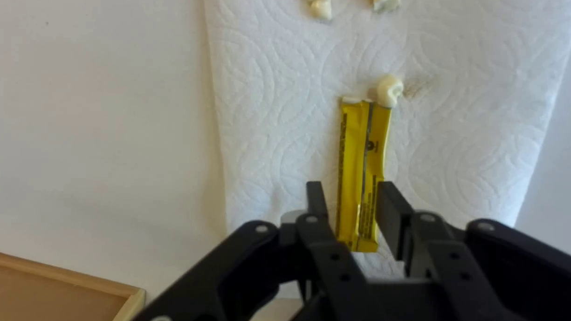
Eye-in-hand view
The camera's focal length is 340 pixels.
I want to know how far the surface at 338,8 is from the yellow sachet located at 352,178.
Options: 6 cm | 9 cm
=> 9 cm
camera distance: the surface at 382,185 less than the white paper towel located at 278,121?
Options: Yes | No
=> Yes
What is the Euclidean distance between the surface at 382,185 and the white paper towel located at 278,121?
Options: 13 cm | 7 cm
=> 7 cm
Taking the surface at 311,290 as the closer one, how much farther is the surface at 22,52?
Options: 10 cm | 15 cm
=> 10 cm
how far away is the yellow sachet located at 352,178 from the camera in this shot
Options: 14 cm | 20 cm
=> 20 cm
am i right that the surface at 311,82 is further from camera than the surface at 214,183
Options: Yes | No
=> No
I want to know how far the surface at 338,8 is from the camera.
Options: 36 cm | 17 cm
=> 17 cm
